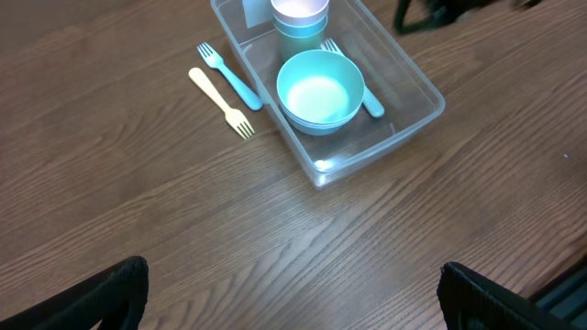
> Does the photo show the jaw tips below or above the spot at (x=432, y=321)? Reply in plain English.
The jaw tips appear above the spot at (x=432, y=321) in the photo.
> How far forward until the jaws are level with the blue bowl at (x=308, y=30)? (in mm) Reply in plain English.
The approach-axis offset between the TCP and the blue bowl at (x=308, y=30) is 367 mm.
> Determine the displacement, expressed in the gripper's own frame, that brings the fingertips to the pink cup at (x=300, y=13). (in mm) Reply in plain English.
In the tool frame, the offset from the fingertips to the pink cup at (x=300, y=13) is 7 mm right, 81 mm up and 354 mm forward.
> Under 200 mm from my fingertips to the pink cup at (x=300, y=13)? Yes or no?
no
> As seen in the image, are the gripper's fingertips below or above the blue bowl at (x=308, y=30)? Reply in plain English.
The gripper's fingertips appear below the blue bowl at (x=308, y=30) in the image.
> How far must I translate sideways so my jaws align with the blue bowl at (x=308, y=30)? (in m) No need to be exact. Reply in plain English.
The left-right offset of the blue bowl at (x=308, y=30) with respect to the end effector is 0.02 m right.
